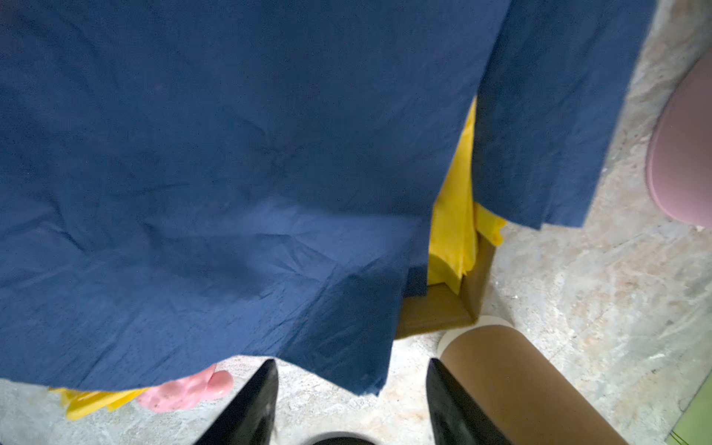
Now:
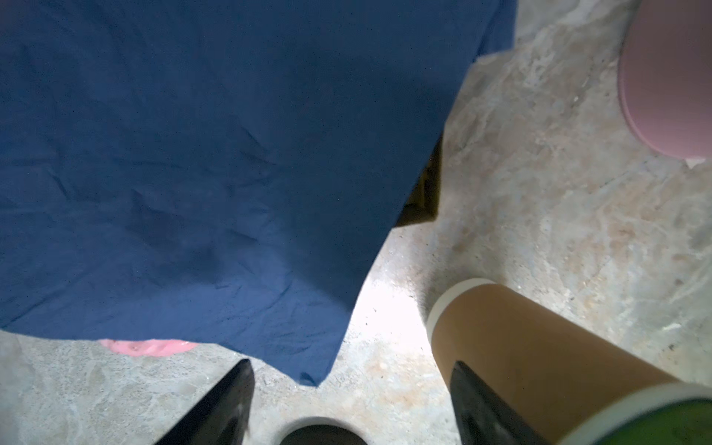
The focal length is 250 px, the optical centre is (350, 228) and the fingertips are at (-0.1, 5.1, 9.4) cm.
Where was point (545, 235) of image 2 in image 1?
[558, 287]
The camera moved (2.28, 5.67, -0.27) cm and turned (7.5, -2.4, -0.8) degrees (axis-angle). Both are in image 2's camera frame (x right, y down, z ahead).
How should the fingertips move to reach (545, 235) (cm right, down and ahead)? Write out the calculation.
Same point in image 1: (558, 287)
Lens distortion: small
Corrected for the turn = (558, 287) rotated by (-7.5, 2.4, 0.8) degrees = (585, 329)
Shift in y = 329 - 235 = 94 px
Pixels from centre = 329 - 228 = 101 px
Depth = (focal length * move down - pixels from centre * move ahead) / shift = (250 * 5.67 - 101 * (-0.27)) / 94 = (1417.5 - (-27.27)) / 94 = 1444.77 / 94 = 15.4 cm
Right of the camera = (x - centre x) * depth / focal length = (545 - 350) * 15.4 / 250 = 12.0 cm
Down from the camera = (y - centre y) * depth / focal length = (235 - 228) * 15.4 / 250 = 0.4 cm
From the fingertips = (right, down, depth) - fingertips = (12.0, 0.4, 15.4) - (-0.1, 5.1, 9.4) = (12.1, -4.7, 6.0) cm
If I closed now, would that point be between the fingertips? no
